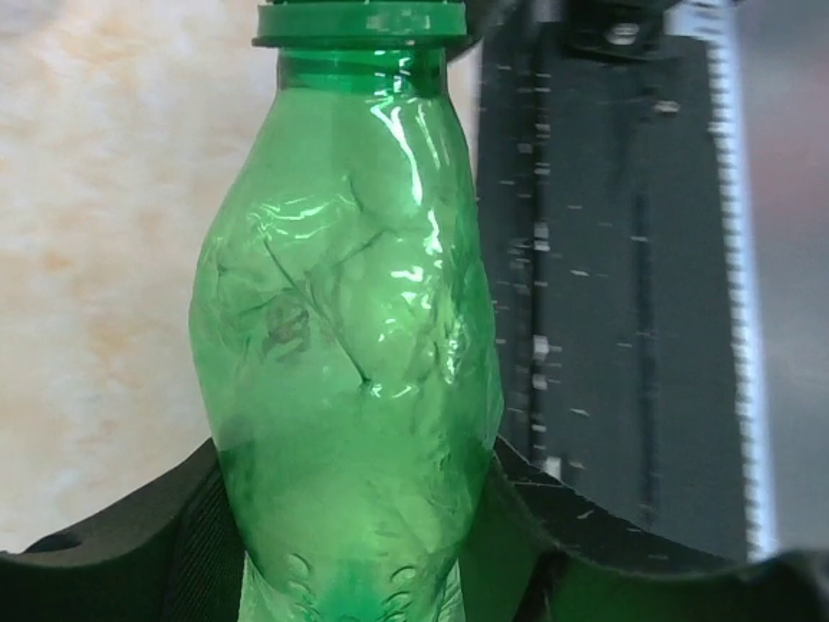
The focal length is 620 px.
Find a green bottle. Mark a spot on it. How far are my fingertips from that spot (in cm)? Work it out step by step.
Where the fingertips would meet: pixel (356, 425), depth ≈ 14.9 cm
Green bottle: pixel (344, 316), depth ≈ 9.0 cm
Forward = object depth − fingertip depth = 9.0 − 14.9 = -5.9 cm
Right of the fingertips ≈ -0.2 cm
Down from the fingertips ≈ -2.3 cm
Total distance = √(forward² + right² + down²) = √((-5.9)² + (-0.2)² + (-2.3)²) = 6.3 cm
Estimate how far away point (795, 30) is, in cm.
40.9
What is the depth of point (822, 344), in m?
0.350
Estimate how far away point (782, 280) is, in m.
0.357
